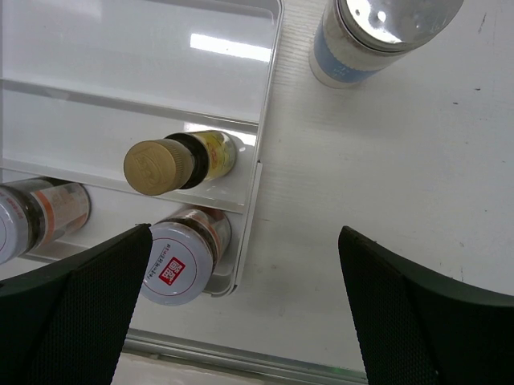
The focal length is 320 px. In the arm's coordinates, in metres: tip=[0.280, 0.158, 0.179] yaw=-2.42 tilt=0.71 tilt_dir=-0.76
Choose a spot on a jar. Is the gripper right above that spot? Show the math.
Jar: pixel (42, 208)
Where the gripper would land: (264, 183)
Error right in the picture ≈ -0.180 m
Error up in the picture ≈ -0.014 m
Picture right, in the arm's axes = (cos(yaw), sin(yaw)) = (cos(-2.42), sin(-2.42)) = (-0.751, -0.661)
Picture up, in the arm's axes = (-sin(yaw), cos(yaw)) = (0.661, -0.751)
Move = error right × picture right + error up × picture up = -0.180 × (-0.751, -0.661) + (-0.014) × (0.661, -0.751) = (0.126, 0.129) m
New position = tip + move = (0.280, 0.158) + (0.126, 0.129) = (0.406, 0.287) m
Distance to move = √(0.126² + 0.129²) = 0.180 m
Lined up (within 0.02 m)? 0.180 ≥ 0.02, so no
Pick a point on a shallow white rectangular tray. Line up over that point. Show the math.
Shallow white rectangular tray: pixel (104, 76)
Where the gripper would land: (264, 183)
Error right in the picture ≈ -0.154 m
Error up in the picture ≈ 0.102 m
Picture right, in the arm's axes = (cos(yaw), sin(yaw)) = (cos(-2.42), sin(-2.42)) = (-0.751, -0.661)
Picture up, in the arm's axes = (-sin(yaw), cos(yaw)) = (0.661, -0.751)
Move = error right × picture right + error up × picture up = -0.154 × (-0.751, -0.661) + 0.102 × (0.661, -0.751) = (0.183, 0.025) m
New position = tip + move = (0.280, 0.158) + (0.183, 0.025) = (0.463, 0.183) m
Distance to move = √(0.183² + 0.025²) = 0.185 m
Already lined up (within 0.02 m)? 0.185 ≥ 0.02, so no
